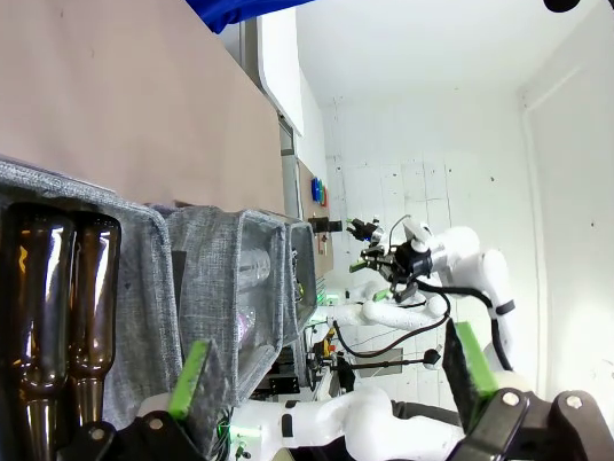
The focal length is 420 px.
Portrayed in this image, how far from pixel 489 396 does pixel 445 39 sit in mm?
3123

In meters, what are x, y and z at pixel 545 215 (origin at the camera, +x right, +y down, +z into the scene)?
(2.155, -0.139, 3.337)

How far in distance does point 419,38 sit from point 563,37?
3.656 ft

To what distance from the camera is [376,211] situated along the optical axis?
392.9cm

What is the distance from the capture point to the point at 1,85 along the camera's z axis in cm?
23.3

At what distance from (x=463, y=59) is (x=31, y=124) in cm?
332.7

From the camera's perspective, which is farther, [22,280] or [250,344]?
[250,344]

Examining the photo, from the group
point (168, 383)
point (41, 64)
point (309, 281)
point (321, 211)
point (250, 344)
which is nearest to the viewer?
point (41, 64)

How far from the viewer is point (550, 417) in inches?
3.35

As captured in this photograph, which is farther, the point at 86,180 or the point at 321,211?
the point at 321,211

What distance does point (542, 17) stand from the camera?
2.25 m

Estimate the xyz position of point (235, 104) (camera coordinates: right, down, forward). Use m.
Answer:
(-0.140, -0.244, 0.780)

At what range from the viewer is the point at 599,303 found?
2.50m

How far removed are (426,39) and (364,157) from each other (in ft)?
4.67

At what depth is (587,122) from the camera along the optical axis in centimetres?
245.4

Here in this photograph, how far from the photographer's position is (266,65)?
1102 millimetres

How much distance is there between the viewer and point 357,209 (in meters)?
3.96

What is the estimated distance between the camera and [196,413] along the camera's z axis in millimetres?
103

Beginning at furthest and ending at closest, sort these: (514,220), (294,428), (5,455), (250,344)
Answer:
(514,220) > (294,428) > (250,344) > (5,455)

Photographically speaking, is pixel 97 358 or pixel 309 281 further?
pixel 309 281

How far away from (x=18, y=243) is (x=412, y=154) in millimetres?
3874

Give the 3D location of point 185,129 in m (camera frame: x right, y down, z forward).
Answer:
(-0.172, -0.142, 0.557)

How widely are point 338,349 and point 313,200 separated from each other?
3.534ft
